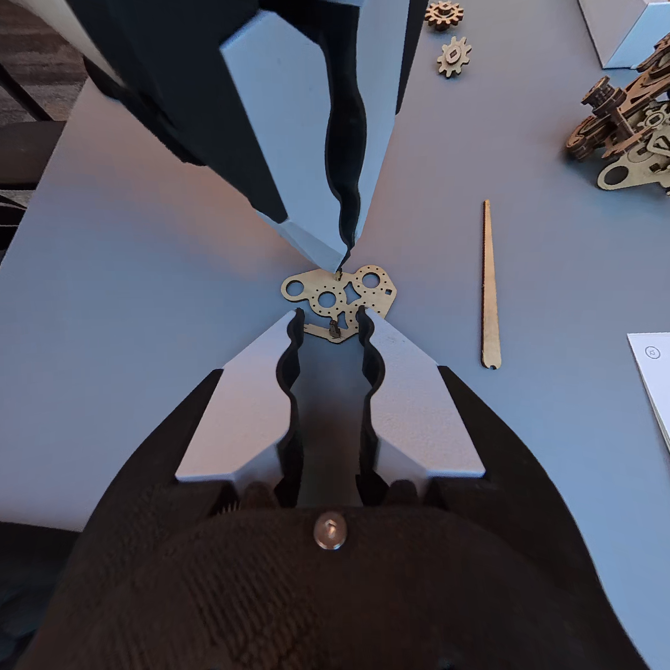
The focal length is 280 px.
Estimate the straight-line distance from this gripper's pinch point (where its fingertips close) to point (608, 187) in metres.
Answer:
0.183

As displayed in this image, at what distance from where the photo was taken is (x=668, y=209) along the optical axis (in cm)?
16.6

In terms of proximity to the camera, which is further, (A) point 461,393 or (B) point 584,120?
(B) point 584,120

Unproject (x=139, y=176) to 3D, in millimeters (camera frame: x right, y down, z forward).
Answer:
(-136, -110, 195)

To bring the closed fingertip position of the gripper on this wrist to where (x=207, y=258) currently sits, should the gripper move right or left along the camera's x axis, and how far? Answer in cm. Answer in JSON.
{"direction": "left", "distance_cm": 7.7}

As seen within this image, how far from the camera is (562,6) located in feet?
0.740

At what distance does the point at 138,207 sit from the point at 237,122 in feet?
0.572

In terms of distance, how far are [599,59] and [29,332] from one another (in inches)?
16.66

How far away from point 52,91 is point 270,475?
2210 mm

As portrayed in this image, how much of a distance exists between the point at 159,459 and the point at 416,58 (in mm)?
303

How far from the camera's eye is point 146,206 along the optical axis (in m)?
0.187

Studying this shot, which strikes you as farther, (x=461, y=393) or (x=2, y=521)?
(x=2, y=521)

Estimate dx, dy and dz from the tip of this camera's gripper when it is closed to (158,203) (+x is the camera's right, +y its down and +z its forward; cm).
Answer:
(-11.6, -7.4, 3.4)

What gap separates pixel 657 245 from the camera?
159 mm

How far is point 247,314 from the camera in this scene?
160mm

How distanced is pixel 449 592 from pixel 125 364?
17.5 centimetres

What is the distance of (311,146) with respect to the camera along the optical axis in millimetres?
76

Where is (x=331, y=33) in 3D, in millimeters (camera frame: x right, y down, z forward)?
(-1, -75, 70)

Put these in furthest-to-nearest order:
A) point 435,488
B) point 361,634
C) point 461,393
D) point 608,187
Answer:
1. point 608,187
2. point 461,393
3. point 435,488
4. point 361,634

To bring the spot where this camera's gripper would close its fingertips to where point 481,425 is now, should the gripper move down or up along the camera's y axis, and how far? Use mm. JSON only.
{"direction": "down", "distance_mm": 37}

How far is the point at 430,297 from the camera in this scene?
0.157 metres

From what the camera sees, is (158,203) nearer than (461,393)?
No

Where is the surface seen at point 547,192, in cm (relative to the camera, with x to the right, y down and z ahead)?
(13.1, -8.8, 17.4)

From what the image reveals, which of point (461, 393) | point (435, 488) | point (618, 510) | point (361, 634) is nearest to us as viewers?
point (361, 634)

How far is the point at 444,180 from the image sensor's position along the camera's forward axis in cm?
18.1

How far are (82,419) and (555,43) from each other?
405 mm

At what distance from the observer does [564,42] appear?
21.3cm
